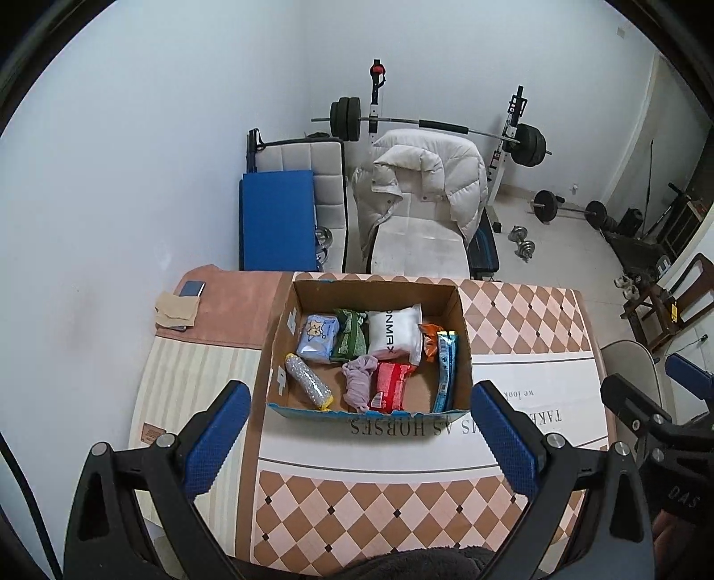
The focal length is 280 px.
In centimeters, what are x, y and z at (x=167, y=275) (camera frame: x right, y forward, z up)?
(-52.2, 61.2, 7.5)

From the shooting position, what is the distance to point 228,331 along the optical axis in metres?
0.591

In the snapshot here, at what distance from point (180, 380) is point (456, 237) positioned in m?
1.193

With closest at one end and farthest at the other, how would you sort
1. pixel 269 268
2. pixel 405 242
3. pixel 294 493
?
pixel 294 493
pixel 269 268
pixel 405 242

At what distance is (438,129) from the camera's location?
1492mm

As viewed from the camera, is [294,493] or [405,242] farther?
[405,242]

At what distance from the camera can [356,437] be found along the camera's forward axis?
46.7cm

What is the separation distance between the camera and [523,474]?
6.3cm

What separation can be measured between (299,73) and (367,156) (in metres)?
0.937

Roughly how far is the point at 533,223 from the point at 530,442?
2463 mm

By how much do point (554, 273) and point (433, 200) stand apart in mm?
1196

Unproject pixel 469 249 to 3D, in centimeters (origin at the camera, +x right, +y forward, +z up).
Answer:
(68.5, 157.5, 33.0)

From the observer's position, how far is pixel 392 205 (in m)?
1.180

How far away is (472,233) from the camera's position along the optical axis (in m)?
1.198

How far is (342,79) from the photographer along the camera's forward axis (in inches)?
57.92

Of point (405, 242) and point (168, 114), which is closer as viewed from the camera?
point (168, 114)

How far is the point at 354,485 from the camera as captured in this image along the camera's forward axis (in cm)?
41.5

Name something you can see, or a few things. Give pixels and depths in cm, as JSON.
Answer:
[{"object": "white jacket", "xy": [424, 188], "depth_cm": 112.4}, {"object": "barbell rack", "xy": [443, 126], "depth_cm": 146.5}, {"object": "light blue pack", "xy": [318, 337], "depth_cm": 53.0}, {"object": "red packet", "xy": [391, 386], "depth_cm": 47.8}, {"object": "open cardboard box", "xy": [462, 339], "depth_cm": 47.2}, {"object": "blue packet", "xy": [446, 370], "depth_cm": 46.8}]
